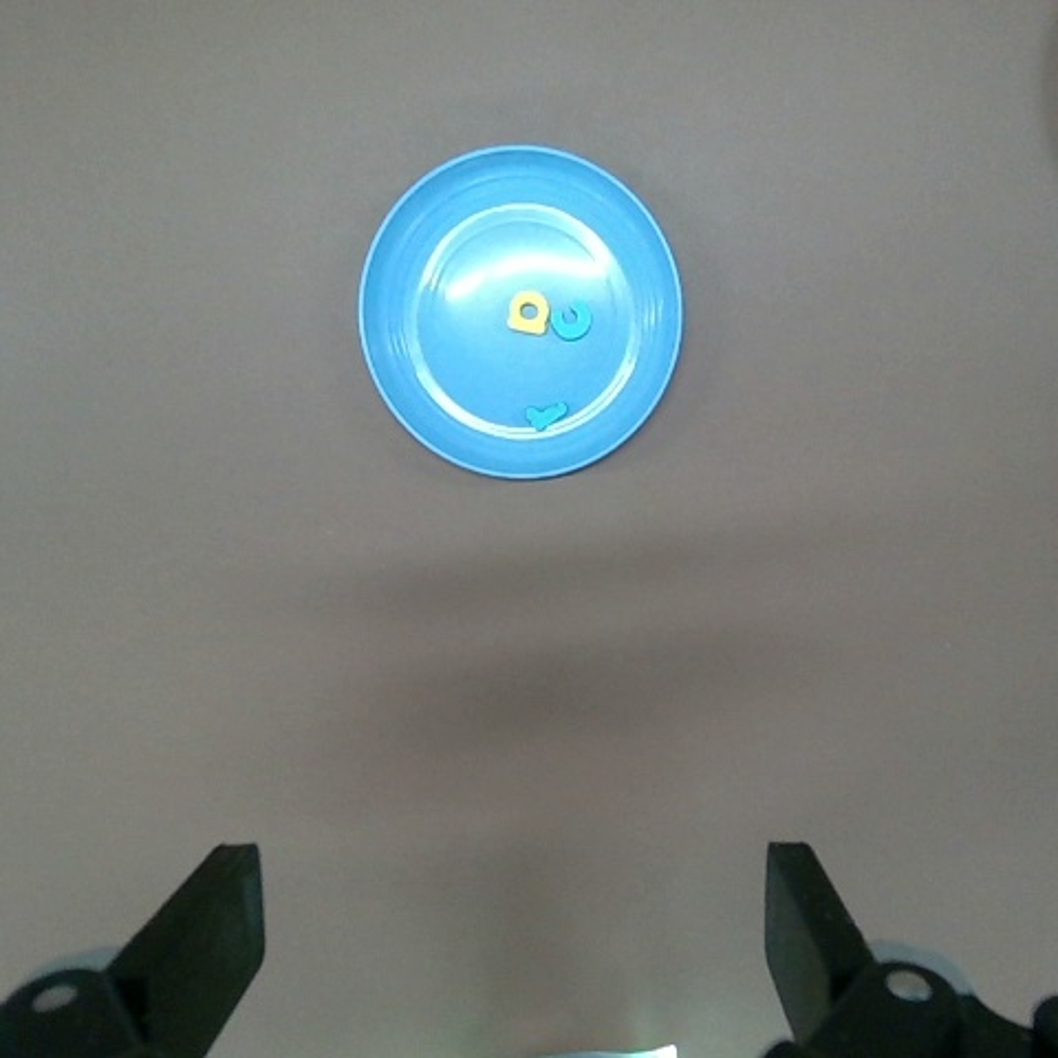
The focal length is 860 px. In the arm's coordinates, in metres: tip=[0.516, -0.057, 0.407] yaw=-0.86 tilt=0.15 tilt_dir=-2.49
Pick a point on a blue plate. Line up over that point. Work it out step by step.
Blue plate: at (523, 287)
Spot straight below the gripper: (560, 485)
Error right in the image ≈ -0.020 m
Error up in the image ≈ 0.125 m
Image right, in the arm's axes = (cos(yaw), sin(yaw)) = (cos(-0.86), sin(-0.86)) = (0.652, -0.758)
Image up, in the arm's axes = (-sin(yaw), cos(yaw)) = (0.758, 0.652)
Move = error right · image right + error up · image up = -0.020 · (0.652, -0.758) + 0.125 · (0.758, 0.652) = (0.082, 0.097) m
Goal = tip + move = (0.516, -0.057) + (0.082, 0.097) = (0.598, 0.040) m
Distance to move = √(0.082² + 0.097²) = 0.127 m
Lined up already (within 0.02 m)? 0.127 ≥ 0.02, so no
